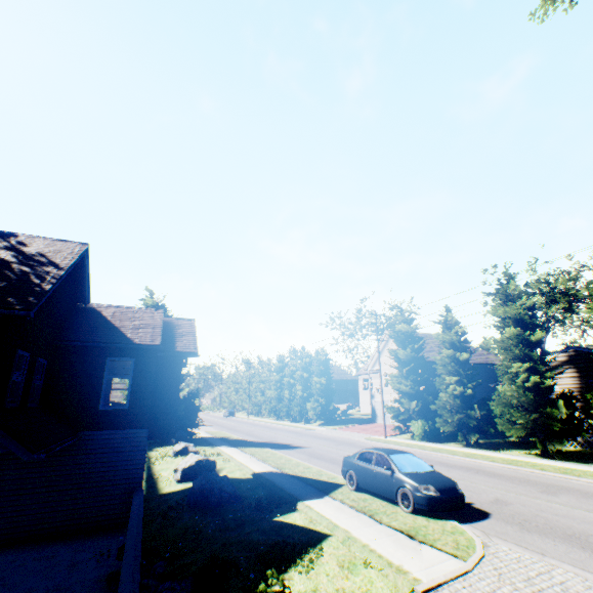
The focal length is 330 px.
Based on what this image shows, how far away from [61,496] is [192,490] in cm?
452

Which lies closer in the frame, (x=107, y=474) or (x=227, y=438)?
(x=107, y=474)

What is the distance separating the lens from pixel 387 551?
7.61 m

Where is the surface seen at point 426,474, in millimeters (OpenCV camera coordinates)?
(4328, 5955, 10749)

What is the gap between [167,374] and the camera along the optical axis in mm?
15041

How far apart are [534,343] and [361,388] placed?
35803mm

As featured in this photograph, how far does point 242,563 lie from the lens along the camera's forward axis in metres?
7.56

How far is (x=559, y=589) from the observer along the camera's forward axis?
6.02 meters

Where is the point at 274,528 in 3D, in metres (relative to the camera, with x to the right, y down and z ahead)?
(-0.62, 6.81, 9.51)

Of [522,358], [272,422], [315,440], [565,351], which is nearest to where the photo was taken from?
[522,358]

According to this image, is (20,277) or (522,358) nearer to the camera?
(20,277)

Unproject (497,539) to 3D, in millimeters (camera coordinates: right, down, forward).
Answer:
(5189, 6294, 8297)

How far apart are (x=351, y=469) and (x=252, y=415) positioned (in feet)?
221

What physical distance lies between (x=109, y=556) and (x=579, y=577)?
482 inches

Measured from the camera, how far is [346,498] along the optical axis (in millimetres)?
11779

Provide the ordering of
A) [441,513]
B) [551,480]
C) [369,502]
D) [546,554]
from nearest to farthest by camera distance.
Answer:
[546,554] < [441,513] < [369,502] < [551,480]

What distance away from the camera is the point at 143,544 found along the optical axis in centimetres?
1072

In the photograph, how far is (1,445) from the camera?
8.11m

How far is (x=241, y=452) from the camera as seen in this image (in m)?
22.9

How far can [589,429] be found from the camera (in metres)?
18.6

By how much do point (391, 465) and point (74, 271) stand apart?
15.3 meters

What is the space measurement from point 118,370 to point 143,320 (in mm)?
4234

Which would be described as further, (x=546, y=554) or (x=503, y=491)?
(x=503, y=491)
